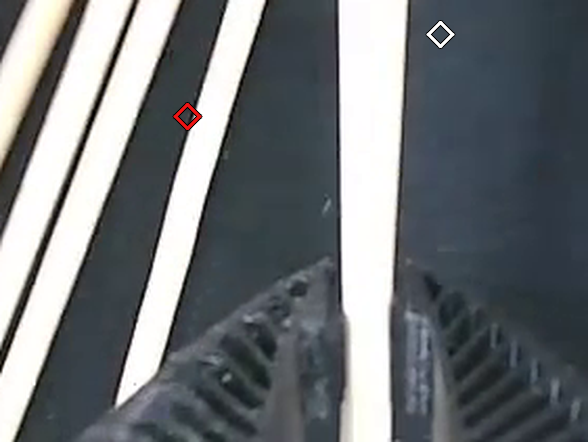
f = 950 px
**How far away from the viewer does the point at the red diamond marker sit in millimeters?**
169mm

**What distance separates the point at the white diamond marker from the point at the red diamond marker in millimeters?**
46mm

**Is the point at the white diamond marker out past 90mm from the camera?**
Yes

